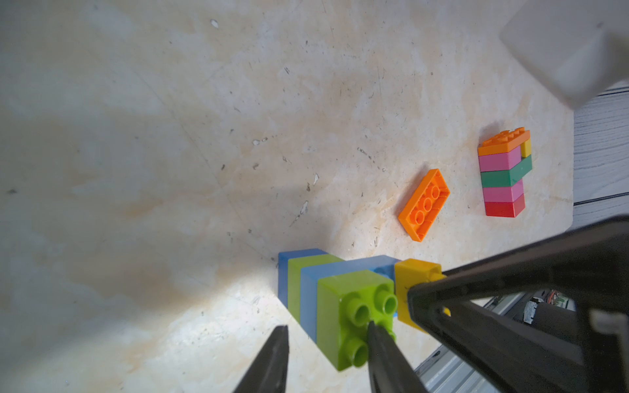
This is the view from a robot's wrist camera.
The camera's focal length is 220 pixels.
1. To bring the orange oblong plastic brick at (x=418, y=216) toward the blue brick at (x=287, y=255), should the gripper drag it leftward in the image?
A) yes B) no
A
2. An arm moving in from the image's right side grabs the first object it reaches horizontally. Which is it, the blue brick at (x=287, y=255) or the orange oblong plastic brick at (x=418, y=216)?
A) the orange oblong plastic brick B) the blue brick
A
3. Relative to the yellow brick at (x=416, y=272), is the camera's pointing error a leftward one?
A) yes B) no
A
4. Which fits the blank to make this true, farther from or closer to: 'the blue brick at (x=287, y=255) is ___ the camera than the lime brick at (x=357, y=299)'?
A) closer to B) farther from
B
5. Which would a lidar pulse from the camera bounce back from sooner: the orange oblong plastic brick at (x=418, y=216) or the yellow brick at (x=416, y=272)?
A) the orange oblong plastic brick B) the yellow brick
B
